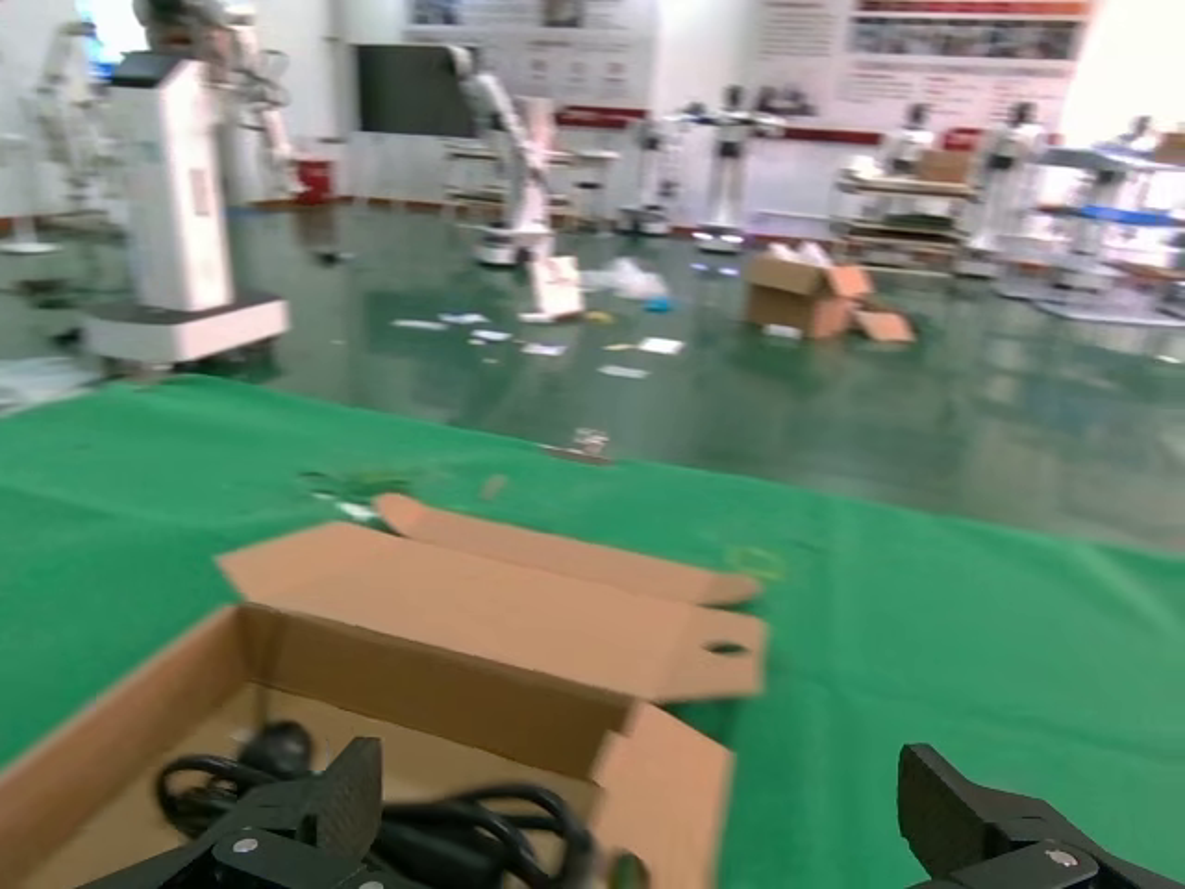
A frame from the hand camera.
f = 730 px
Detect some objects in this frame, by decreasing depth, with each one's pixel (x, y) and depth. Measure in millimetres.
- white mobile robot: [723, 230]; 5825 mm
- white mobile robot: [658, 139]; 5825 mm
- black monitor: [402, 89]; 5511 mm
- wall poster: [847, 65]; 5210 mm
- white mobile robot: [900, 152]; 5204 mm
- open cardboard box: [934, 165]; 5146 mm
- white mobile robot: [1004, 173]; 4984 mm
- white mobile robot: [524, 230]; 4750 mm
- white mobile robot: [1141, 137]; 4587 mm
- white mobile robot: [71, 112]; 3891 mm
- open cardboard box: [817, 300]; 3751 mm
- white paper sheet: [654, 345]; 3621 mm
- white mobile robot: [176, 102]; 2283 mm
- open cardboard box: [478, 651]; 373 mm
- black power cable: [474, 838]; 269 mm

